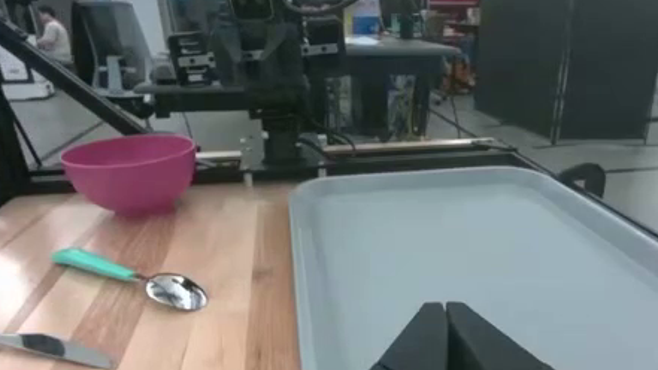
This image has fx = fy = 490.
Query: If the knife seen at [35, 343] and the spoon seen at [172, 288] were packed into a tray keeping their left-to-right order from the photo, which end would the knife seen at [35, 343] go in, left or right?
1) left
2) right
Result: 1
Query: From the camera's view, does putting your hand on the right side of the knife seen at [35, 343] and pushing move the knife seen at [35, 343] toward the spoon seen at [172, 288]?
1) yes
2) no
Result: 2
